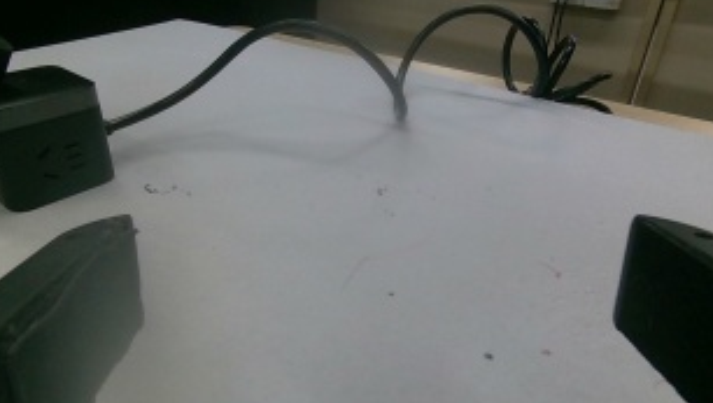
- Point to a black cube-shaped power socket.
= (40, 140)
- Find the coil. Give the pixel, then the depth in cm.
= (544, 54), 43.8 centimeters
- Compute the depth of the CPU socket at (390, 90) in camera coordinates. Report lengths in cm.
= Not in frame.
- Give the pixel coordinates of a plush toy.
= Can't see any plush toy.
